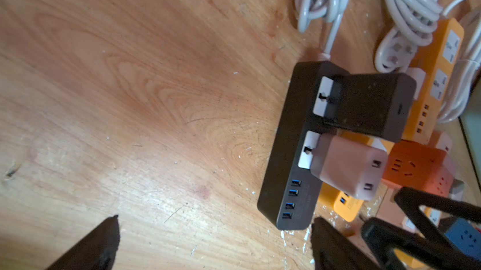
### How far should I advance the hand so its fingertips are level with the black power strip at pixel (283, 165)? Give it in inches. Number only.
3.5

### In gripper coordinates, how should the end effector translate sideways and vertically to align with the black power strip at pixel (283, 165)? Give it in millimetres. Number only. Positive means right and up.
+71, -39

